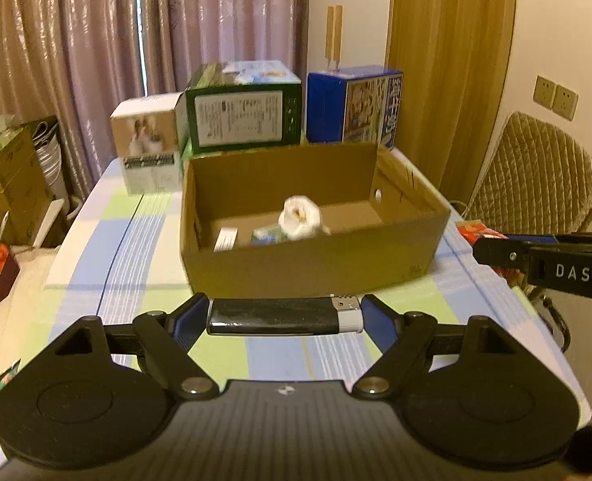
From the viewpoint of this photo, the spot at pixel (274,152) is 46.4 cm away.
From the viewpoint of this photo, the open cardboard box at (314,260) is 33.7 cm away.
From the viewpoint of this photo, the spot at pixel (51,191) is 114.9 cm away.
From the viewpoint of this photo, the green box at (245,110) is 47.9 cm away.
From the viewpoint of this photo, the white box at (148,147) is 51.1 cm away.
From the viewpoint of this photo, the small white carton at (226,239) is 43.6 cm away.
